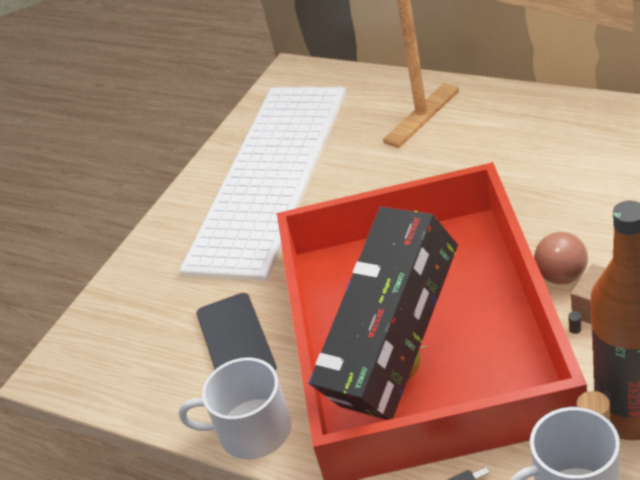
Is the distance from the camera to the keyboard at (x=264, y=185) smaller than the distance from the camera to the mug at (x=243, y=397)? Reply YES or NO.
NO
distance camera the phone at (x=233, y=331)
Answer in metres.
1.41m
Which is at less depth: the spot at pixel (x=251, y=257) or the cap at (x=574, y=322)?
the cap at (x=574, y=322)
